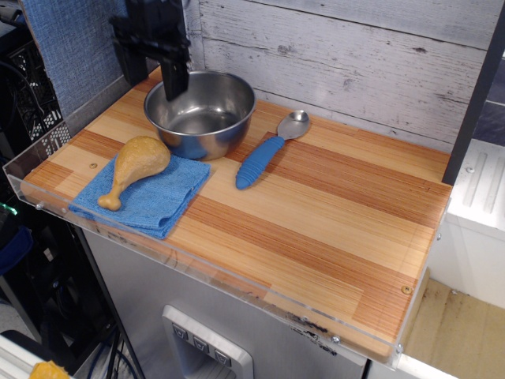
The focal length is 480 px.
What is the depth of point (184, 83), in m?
0.495
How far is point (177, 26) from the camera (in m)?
0.473
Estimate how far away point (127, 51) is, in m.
0.490
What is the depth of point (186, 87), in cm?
49.7
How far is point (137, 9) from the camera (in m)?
0.440
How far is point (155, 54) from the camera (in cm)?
47.4
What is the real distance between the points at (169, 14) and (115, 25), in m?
0.060
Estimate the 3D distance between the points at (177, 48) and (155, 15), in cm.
3.5
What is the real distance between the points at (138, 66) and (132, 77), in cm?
1.3
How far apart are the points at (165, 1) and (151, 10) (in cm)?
1.9
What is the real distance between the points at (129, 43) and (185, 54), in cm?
7.3
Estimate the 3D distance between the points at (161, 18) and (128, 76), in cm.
8.2
